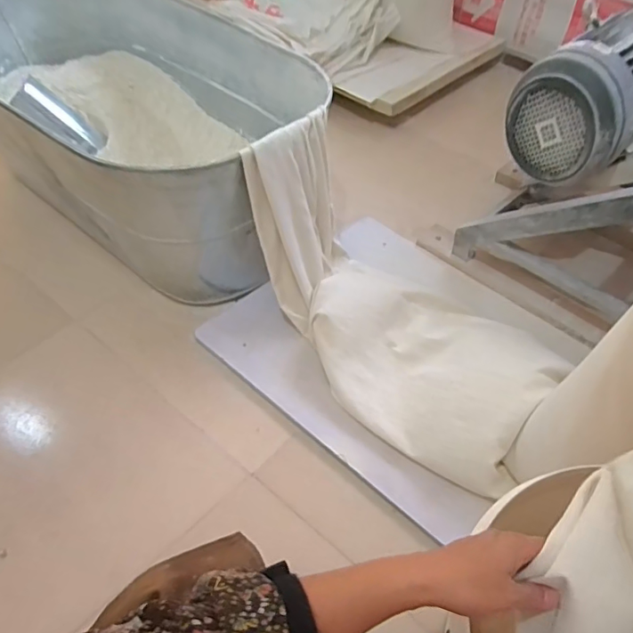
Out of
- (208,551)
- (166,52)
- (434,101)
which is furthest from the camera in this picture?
(434,101)

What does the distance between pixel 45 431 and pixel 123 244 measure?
0.447 metres

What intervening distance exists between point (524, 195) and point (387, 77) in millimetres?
795

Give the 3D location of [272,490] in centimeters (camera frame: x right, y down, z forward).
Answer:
(-8.3, 34.0, 95.3)

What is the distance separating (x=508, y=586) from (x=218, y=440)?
0.767 metres

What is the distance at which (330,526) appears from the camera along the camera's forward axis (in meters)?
0.890

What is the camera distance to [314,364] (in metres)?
1.095

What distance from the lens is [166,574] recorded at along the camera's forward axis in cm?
39.7

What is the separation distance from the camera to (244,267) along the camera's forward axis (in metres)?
1.240

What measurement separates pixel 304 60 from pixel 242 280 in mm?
518

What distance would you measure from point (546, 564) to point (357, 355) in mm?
731

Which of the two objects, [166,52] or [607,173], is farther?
[166,52]

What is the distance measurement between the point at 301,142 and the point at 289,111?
1.223 feet

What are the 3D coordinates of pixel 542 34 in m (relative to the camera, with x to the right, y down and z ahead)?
(0.852, -1.024, 1.998)

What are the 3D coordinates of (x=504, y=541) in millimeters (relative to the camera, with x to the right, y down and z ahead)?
(147, 177, 360)

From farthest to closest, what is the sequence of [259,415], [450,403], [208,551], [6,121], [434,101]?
[434,101]
[6,121]
[259,415]
[450,403]
[208,551]

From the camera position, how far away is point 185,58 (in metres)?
1.664

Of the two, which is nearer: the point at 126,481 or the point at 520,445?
the point at 520,445

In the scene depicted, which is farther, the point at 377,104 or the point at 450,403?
the point at 377,104

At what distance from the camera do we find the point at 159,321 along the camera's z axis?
1249 mm

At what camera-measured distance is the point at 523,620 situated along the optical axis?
1.250ft

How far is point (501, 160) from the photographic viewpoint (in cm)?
161.9

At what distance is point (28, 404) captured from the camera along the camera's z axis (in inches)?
43.76
